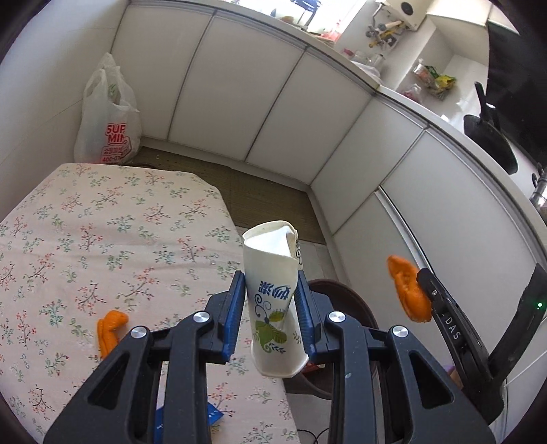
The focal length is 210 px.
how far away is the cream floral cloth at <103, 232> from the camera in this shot Approx. 292 millimeters
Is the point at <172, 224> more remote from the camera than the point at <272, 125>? No
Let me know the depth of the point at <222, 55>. Approx. 611 millimeters
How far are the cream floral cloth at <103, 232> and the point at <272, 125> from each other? Approx. 822 millimeters
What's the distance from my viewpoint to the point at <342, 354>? Approx. 56 millimeters
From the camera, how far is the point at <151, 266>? Approx. 307 millimeters
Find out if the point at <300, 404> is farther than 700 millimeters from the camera No
